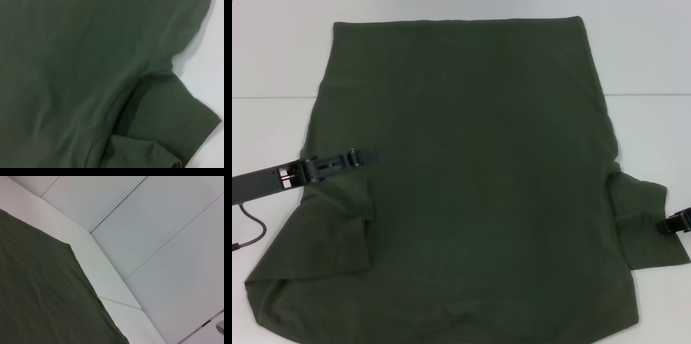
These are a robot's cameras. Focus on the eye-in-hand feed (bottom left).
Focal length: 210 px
Between the shirt seen at x=42, y=295 and point x=135, y=193, which is further from where the shot was taken? Format: JSON

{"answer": "point x=135, y=193"}

Can you tell how far point x=7, y=208 is from the camera in inches? Roughly is fine. Format: JSON

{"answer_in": 24}

Point x=89, y=205 is how far from the shirt seen at x=42, y=295 in inches? Roughly is fine. Format: JSON

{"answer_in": 31}

camera-to-point x=89, y=205 minus camera-to-point x=190, y=299 in inches? Roughly is fine. Format: JSON

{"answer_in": 10}

From where this photo was taken, how far away is point x=64, y=302 in inches? Roughly is fine. Format: JSON

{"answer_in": 19}

How far away does point x=51, y=203 sit from the point where this was shot in inches? Roughly is fine. Format: JSON

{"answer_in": 40}

Please tell me the depth of point x=184, y=204 as seen from the camera. In inches, please. Roughly is fine. Format: JSON

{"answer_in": 40}

